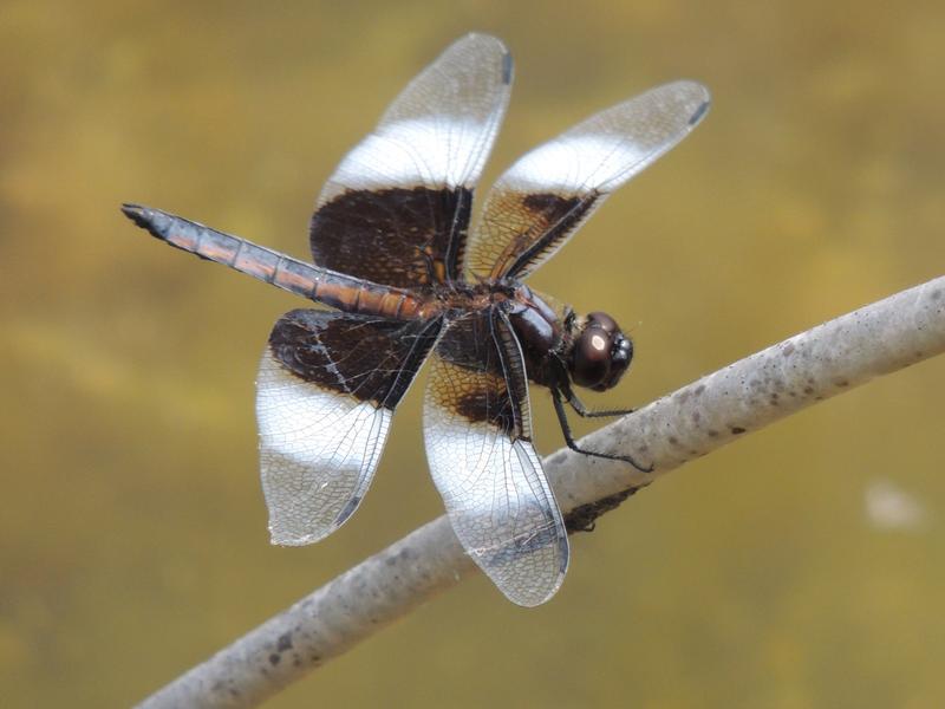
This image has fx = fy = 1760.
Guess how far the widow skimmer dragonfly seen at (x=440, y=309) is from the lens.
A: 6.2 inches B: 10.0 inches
A
